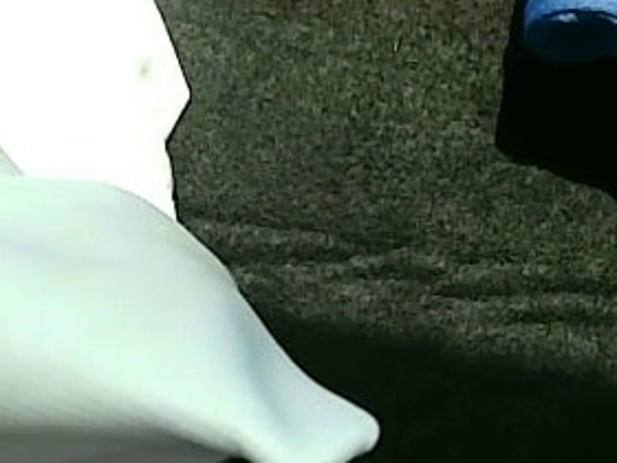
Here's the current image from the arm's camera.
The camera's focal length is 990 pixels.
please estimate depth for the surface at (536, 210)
226 millimeters
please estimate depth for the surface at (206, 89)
229 millimeters
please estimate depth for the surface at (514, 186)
227 millimeters
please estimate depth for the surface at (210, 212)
226 millimeters
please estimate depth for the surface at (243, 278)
225 millimeters
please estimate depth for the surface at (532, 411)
221 millimeters
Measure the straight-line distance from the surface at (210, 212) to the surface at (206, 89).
28 millimeters
